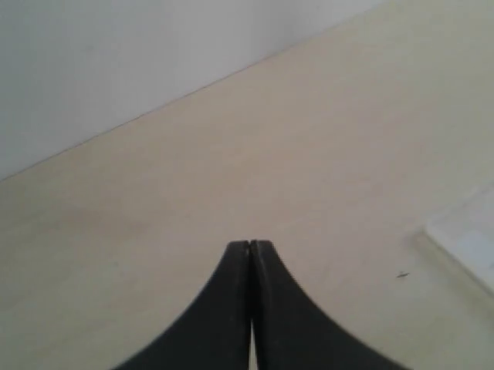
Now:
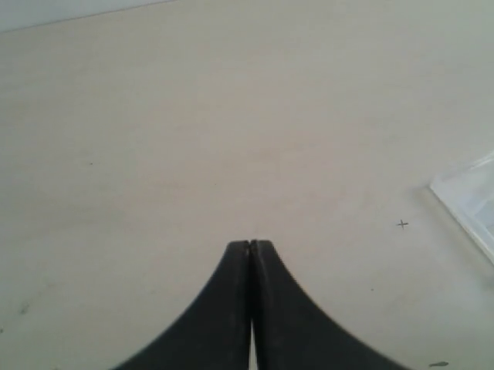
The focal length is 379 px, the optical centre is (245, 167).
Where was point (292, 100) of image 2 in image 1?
[285, 167]
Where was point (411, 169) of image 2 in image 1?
[405, 216]
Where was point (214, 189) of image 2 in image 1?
hidden
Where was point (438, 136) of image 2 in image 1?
[429, 177]
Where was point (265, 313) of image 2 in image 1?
on the gripper
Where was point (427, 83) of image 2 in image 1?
[413, 125]
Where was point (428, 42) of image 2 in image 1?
[410, 83]
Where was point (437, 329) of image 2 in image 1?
out of view
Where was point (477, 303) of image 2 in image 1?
out of view
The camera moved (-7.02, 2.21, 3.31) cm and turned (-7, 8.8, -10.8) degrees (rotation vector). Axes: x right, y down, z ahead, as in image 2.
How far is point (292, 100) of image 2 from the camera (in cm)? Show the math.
Same point in image 1: (285, 167)
Lens distortion: small
Corrected for the turn = (285, 167) rotated by (7, -8.8, 10.8) degrees = (231, 123)
Shift in x = 231 - 292 = -61 px
Pixels from centre = 231 - 245 = -14 px
Depth = (focal length × move right - pixels from centre × move ahead) / shift = (379 × (-7.02) - (-14) × 3.31) / (-61) = (-2660.58 - (-46.34)) / (-61) = -2614.24 / (-61) = 42.9 cm
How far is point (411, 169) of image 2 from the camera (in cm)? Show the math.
Same point in image 1: (405, 216)
Lens distortion: small
Corrected for the turn = (405, 216) rotated by (7, -8.8, 10.8) degrees = (332, 190)
Shift in x = 332 - 411 = -79 px
Pixels from centre = 332 - 245 = 87 px
Depth = (focal length × move right - pixels from centre × move ahead) / shift = (379 × (-7.02) - 87 × 3.31) / (-79) = (-2660.58 - 287.97) / (-79) = -2948.55 / (-79) = 37.3 cm
